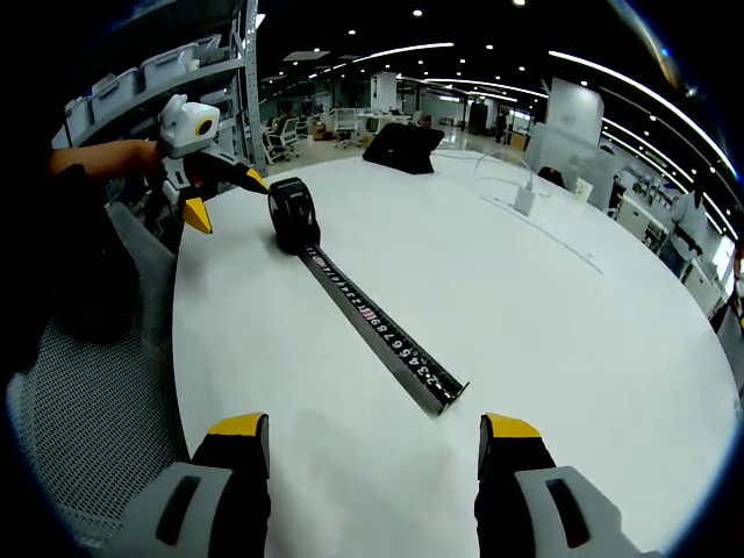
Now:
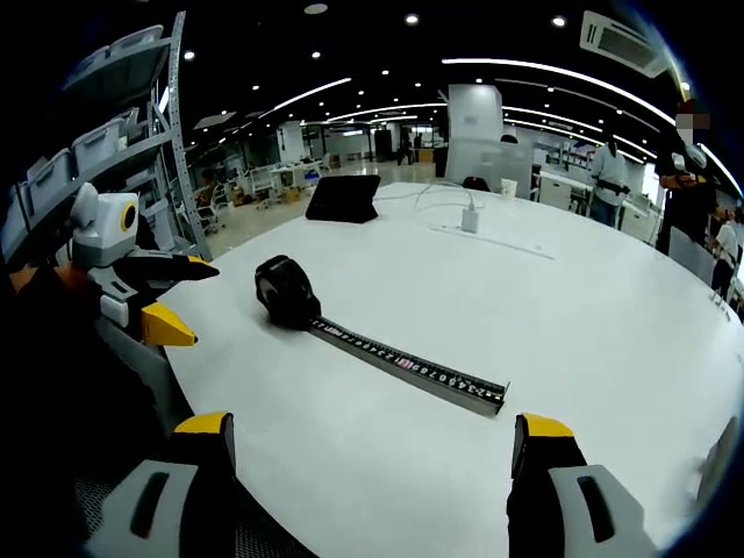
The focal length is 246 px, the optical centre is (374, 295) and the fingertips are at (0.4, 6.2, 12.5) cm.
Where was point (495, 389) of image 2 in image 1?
[450, 384]
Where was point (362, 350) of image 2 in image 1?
[335, 286]
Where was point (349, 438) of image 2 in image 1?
[278, 367]
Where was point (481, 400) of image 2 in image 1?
[426, 389]
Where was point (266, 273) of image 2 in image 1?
[274, 191]
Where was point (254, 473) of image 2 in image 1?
[187, 363]
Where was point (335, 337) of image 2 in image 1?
[318, 267]
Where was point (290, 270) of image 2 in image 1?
[295, 192]
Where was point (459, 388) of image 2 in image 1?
[408, 364]
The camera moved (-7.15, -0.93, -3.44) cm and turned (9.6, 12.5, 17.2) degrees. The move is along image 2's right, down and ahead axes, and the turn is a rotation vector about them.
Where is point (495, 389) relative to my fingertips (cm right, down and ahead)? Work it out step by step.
Match in image 1: (450, 384)
Lens distortion: too large to triangulate
Depth by eye ≈ 19.5 cm
Right of the camera ≈ 11.1 cm
Down from the camera ≈ 8.6 cm
From the fingertips = (right, down, depth) − fingertips = (11.1, 8.6, 19.5) − (0.4, 6.2, 12.5) = (10.7, 2.4, 7.0) cm
Would closing now pinch that exact spot? no
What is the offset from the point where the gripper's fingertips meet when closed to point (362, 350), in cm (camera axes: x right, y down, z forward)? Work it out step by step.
Match in image 1: (335, 286)
Lens distortion: small
With the camera's turn undone = (335, 286) rotated by (-9.6, -12.5, -17.2) degrees = (282, 349)
Shift in x = 282 − 362 = -80 px
Pixels from centre = 282 − 374 = -92 px
Depth = (focal length × move right − pixels from centre × move ahead) ÷ shift = (246 × (-7.15) − (-92) × (-3.44)) ÷ (-80) = (-1758.9 − 316.48) ÷ (-80) = -2075.38 ÷ (-80) = 25.9 cm
Right of the camera ≈ -1.4 cm
Down from the camera ≈ 5.9 cm
From the fingertips = (right, down, depth) − fingertips = (-1.4, 5.9, 25.9) − (0.4, 6.2, 12.5) = (-1.8, -0.3, 13.4) cm
Would closing now pinch that exact spot? no
